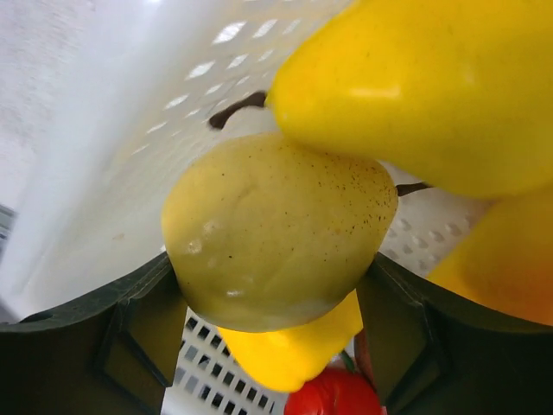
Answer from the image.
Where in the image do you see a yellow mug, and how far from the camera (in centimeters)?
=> I'd need a view that shows the yellow mug, and this one doesn't.
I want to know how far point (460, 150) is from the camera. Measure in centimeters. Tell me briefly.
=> I'd say 8.3 centimeters.
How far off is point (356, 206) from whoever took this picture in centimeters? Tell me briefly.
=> 10.5 centimeters from the camera.
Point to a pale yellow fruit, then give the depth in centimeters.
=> (276, 233), 9.6 centimeters
